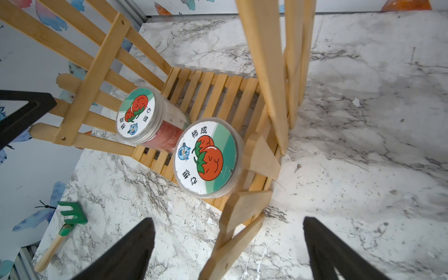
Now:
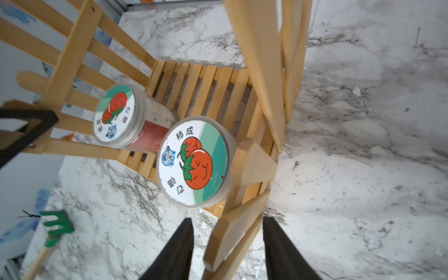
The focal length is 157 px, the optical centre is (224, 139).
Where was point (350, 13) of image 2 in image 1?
[352, 32]
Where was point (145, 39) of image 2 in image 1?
[162, 48]
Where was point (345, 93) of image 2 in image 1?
[345, 103]
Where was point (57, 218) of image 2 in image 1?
[71, 209]
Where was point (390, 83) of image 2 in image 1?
[386, 96]
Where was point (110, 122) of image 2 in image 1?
[132, 121]
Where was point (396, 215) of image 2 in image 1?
[390, 217]
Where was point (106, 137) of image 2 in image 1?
[128, 134]
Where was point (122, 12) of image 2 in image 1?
[142, 23]
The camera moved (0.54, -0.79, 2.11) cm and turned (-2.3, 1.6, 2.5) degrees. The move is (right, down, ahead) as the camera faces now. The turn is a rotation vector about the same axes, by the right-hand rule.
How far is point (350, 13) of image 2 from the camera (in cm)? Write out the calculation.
In image 1: (352, 32)
Lens distortion: small, but non-square pixels can throw off triangulation
Depth by eye ≈ 22.8 cm
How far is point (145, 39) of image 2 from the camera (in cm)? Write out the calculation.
In image 1: (162, 48)
Lens distortion: small, but non-square pixels can throw off triangulation
Depth by eye ≈ 38.8 cm
